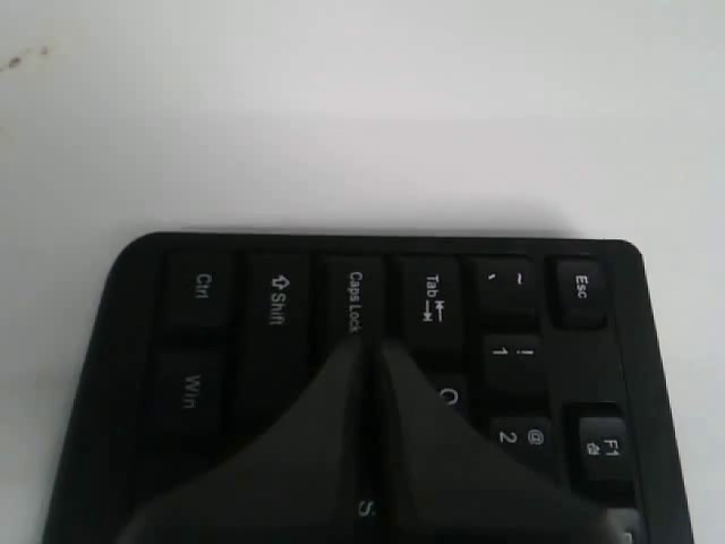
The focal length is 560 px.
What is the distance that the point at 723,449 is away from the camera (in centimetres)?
14.8

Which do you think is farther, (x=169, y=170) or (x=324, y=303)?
(x=169, y=170)

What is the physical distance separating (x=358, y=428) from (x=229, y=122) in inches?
4.53

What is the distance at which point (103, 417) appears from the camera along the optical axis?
0.415 ft

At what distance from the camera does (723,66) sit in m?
0.194

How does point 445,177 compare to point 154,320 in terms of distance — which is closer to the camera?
point 154,320

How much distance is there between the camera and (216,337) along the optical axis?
0.131 metres

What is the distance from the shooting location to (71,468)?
4.85 inches

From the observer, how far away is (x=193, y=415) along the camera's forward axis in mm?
124

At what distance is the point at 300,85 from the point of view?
0.178m

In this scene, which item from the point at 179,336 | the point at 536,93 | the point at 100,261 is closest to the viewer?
the point at 179,336

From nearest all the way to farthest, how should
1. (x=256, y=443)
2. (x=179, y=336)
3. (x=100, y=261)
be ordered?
(x=256, y=443) → (x=179, y=336) → (x=100, y=261)

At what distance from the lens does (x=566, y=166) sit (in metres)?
0.175

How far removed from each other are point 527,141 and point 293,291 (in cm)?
9.2

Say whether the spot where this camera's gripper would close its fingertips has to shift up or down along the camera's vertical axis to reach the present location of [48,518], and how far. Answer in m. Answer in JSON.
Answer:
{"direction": "down", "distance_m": 0.025}

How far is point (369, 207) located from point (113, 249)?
7.2 cm

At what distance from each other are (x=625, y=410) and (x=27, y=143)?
0.175 metres

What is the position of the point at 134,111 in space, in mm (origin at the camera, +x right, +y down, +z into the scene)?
(-69, -42, 170)

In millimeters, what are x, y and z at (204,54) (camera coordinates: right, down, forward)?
(-50, -62, 179)

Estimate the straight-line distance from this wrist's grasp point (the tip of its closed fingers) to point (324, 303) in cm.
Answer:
2.8

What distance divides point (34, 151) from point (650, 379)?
17.6 centimetres

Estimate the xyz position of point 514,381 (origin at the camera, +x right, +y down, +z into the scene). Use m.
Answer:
(0.036, 0.031, 0.131)

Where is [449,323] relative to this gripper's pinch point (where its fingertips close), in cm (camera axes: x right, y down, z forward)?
(1.9, -1.6, 1.4)

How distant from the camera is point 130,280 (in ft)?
0.453

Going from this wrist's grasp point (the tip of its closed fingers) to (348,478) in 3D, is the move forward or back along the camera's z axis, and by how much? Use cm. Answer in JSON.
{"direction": "back", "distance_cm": 5.7}

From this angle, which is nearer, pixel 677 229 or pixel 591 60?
pixel 677 229

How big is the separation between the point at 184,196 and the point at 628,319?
12.4cm
